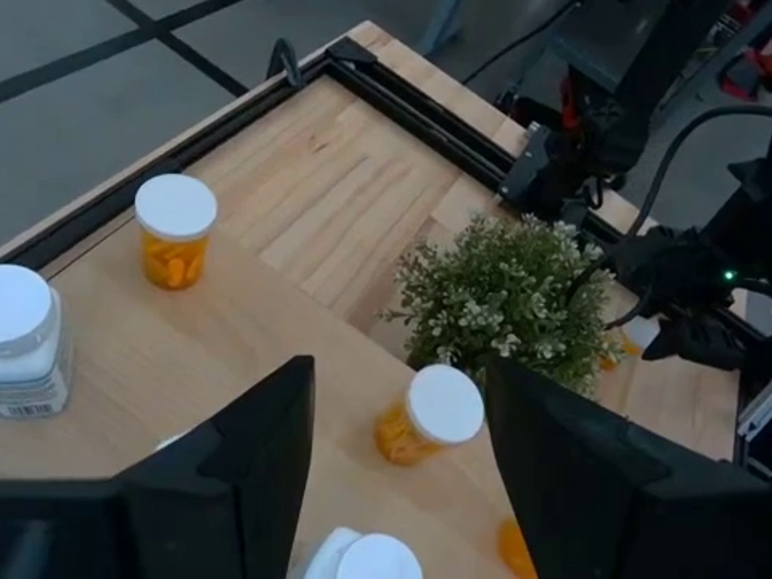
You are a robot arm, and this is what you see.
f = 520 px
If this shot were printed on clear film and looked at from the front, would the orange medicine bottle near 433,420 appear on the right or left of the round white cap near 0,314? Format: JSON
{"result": "right"}
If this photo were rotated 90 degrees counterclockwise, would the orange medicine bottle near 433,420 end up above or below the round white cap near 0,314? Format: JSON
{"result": "above"}
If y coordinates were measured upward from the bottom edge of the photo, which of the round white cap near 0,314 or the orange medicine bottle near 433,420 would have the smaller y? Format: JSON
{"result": "the orange medicine bottle"}
